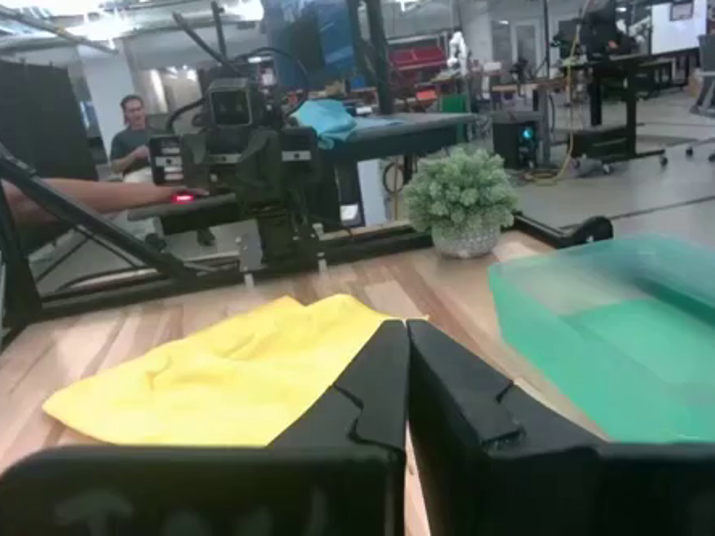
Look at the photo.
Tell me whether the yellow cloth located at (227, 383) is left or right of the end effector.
left
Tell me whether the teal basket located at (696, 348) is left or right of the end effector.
right
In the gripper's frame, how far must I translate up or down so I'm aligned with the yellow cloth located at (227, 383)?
down: 8.6 inches
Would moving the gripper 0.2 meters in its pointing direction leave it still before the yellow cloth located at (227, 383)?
yes
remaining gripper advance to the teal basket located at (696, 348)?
about 11.0 inches
